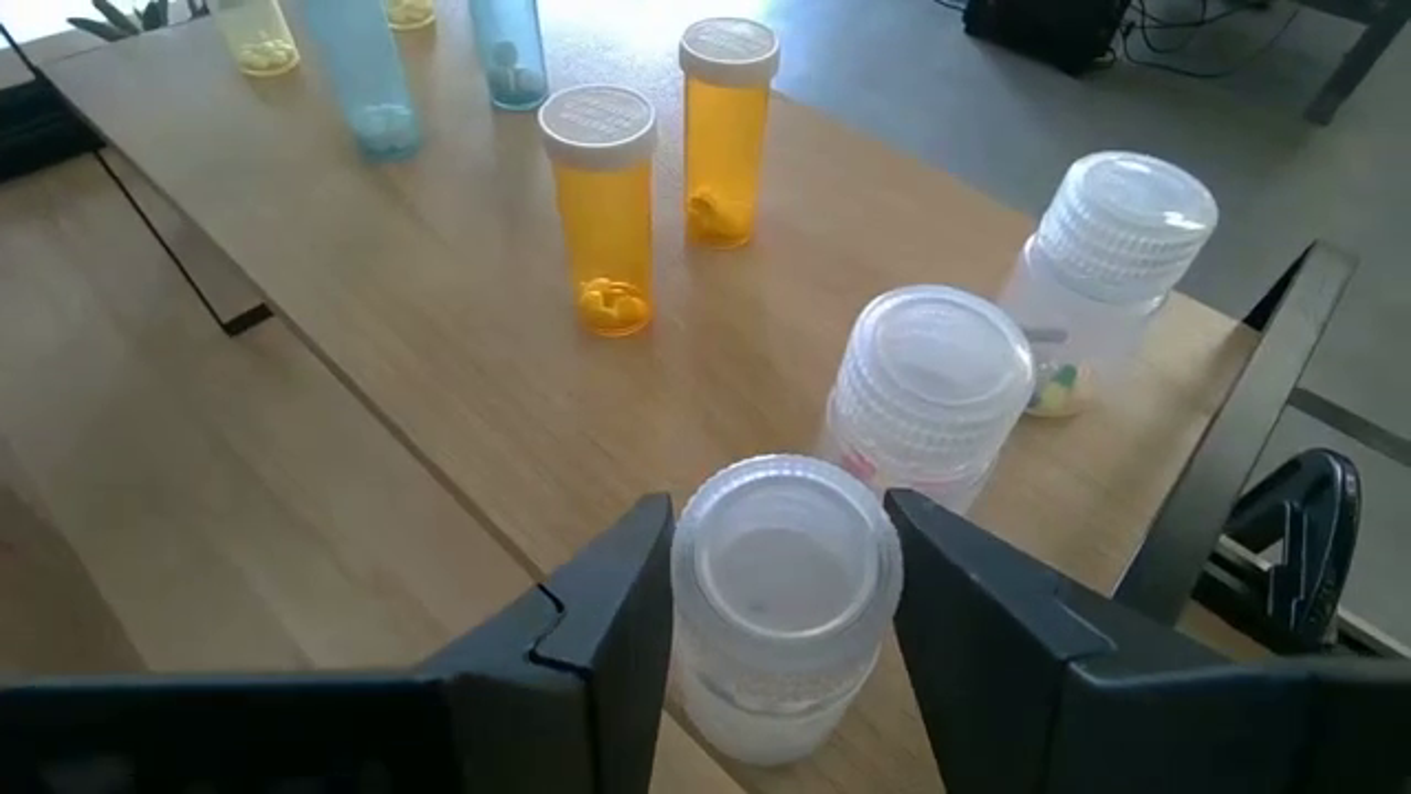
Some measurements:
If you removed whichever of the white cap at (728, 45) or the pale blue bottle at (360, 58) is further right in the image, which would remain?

The pale blue bottle

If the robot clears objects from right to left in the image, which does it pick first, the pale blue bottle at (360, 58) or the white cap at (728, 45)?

The white cap

